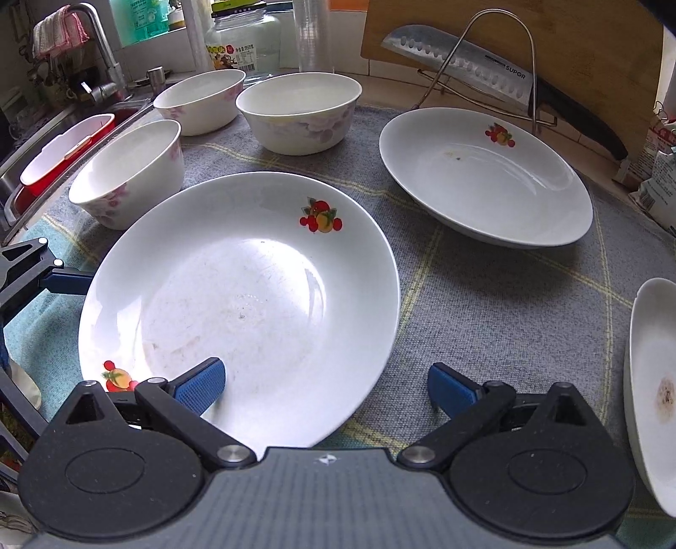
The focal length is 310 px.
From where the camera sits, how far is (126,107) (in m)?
0.45

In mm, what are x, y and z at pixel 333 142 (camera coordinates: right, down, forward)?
(5, -126, 249)

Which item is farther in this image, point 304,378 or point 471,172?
point 471,172

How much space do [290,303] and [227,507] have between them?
13.9cm

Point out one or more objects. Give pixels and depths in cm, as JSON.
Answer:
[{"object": "grey cloth", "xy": [486, 296], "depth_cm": 17.7}]

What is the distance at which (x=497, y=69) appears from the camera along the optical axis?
0.23 m

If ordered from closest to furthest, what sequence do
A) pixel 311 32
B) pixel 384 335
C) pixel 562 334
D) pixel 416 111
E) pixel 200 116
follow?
pixel 384 335 → pixel 562 334 → pixel 416 111 → pixel 200 116 → pixel 311 32

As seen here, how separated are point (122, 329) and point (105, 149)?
0.614 ft

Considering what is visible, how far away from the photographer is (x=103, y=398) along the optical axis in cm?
7.3

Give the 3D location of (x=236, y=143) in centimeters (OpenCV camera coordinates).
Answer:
(-9.1, -14.4, 27.9)

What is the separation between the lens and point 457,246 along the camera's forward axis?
0.20 meters

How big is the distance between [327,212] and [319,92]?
16.8 cm

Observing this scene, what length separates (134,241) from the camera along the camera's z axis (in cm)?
18.1

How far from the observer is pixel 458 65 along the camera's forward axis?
25.3 centimetres

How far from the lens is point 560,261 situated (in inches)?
7.41

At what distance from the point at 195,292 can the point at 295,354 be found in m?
0.08

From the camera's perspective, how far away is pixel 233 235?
0.664ft

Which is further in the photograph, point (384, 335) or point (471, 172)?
point (471, 172)
